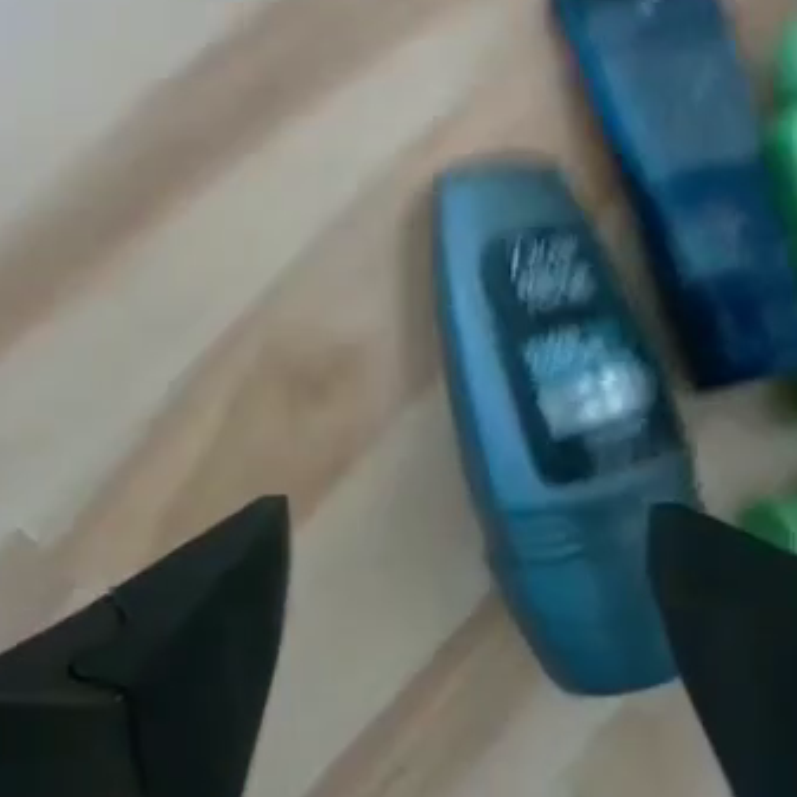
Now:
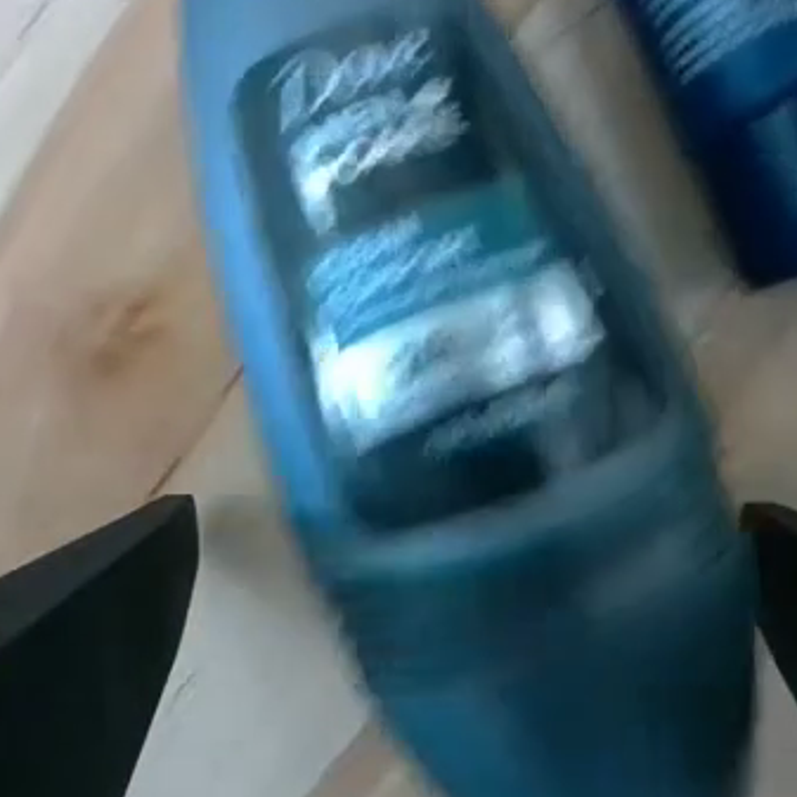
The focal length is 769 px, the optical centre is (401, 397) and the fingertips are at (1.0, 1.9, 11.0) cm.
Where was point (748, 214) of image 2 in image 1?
[702, 352]
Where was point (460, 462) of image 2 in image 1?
[599, 454]
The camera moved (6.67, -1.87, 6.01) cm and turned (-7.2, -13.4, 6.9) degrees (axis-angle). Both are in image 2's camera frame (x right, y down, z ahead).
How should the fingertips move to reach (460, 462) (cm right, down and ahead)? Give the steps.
In image 1: (599, 454)
Lens distortion: small
With the camera's turn undone = (599, 454) rotated by (7.2, 13.4, -6.9) degrees = (807, 320)
Disparity in x = 807 − 460 = 347 px
Pixels from centre = 807 − 401 = 406 px
Depth = (focal length × move right − pixels from centre × move ahead) / disparity = (769 × 6.67 − 406 × 6.01) / 347 = (5129.23 − 2440.06) / 347 = 2689.17 / 347 = 7.7 cm
Right of the camera = (x − centre x) × depth / focal length = (460 − 401) × 7.7 / 769 = 0.6 cm
Down from the camera = (y − centre y) × depth / focal length = (462 − 397) × 7.7 / 769 = 0.7 cm
From the fingertips = (right, down, depth) − fingertips = (0.6, 0.7, 7.7) − (1.0, 1.9, 11.0) = (-0.4, -1.2, -3.3) cm
Would closing now pinch that exact spot? no
